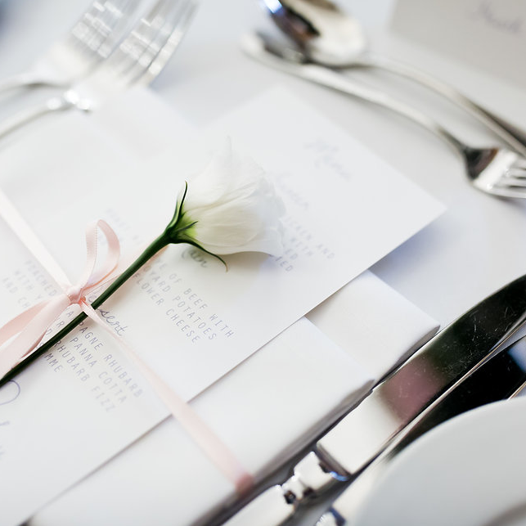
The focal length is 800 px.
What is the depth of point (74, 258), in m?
0.332
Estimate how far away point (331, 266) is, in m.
0.328
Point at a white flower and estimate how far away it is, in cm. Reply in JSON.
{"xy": [230, 209], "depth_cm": 29.6}
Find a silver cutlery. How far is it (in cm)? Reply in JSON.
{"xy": [476, 160], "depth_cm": 39.5}
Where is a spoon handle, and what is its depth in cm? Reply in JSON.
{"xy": [474, 110], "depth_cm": 41.4}
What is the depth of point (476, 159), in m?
0.395
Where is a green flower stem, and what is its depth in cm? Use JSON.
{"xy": [69, 325], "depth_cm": 30.4}
